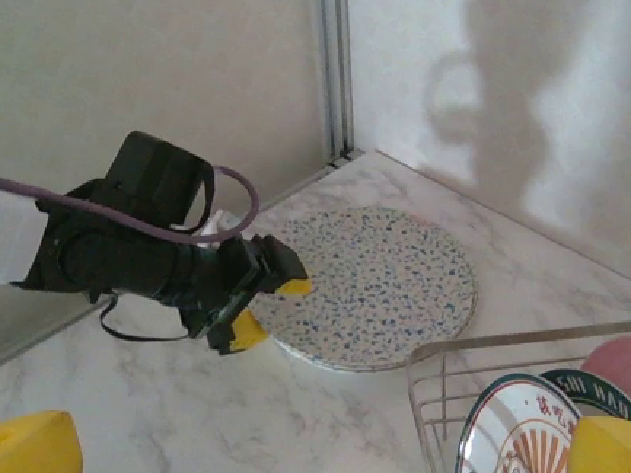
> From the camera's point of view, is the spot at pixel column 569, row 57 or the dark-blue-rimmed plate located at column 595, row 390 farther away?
the spot at pixel column 569, row 57
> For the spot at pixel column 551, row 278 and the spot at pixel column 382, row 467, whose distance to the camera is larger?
the spot at pixel column 551, row 278
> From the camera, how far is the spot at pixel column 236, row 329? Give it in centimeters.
55.3cm
